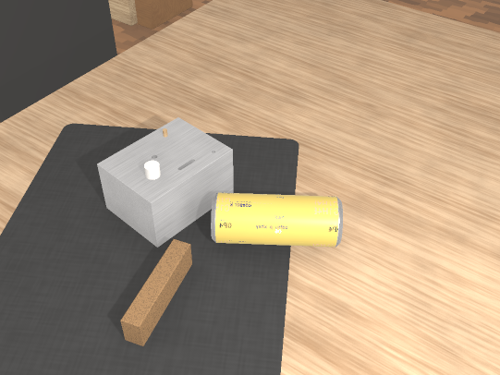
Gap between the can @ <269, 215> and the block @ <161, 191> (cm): 1.6
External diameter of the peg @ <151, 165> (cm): 1.6
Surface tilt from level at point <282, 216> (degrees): 37
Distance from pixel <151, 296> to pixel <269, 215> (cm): 14.3
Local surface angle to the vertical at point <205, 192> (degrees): 0
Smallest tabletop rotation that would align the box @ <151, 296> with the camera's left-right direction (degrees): 69
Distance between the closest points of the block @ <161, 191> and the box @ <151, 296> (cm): 2.6
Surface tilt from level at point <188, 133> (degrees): 0
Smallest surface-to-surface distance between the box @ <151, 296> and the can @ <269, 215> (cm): 2.8
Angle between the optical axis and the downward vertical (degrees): 48
